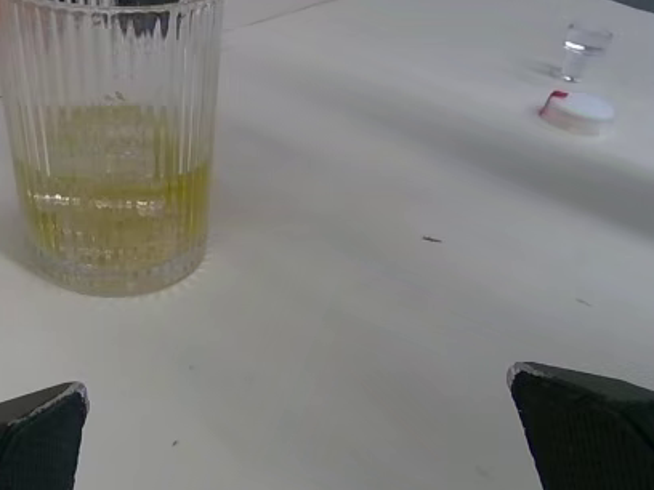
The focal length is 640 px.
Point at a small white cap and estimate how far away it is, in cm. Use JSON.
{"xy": [579, 112], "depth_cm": 35.7}
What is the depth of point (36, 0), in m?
0.17
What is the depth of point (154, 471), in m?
0.17
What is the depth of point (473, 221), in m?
0.28
